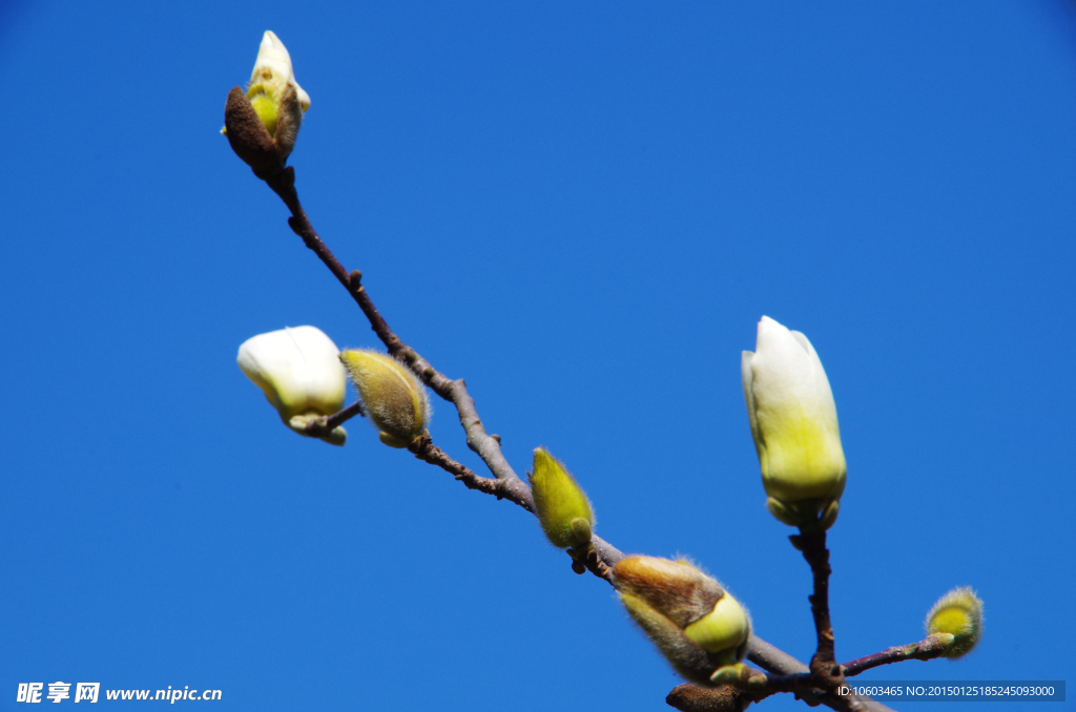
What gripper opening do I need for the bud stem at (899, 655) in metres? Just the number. 0.005
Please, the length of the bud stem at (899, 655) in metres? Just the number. 0.033
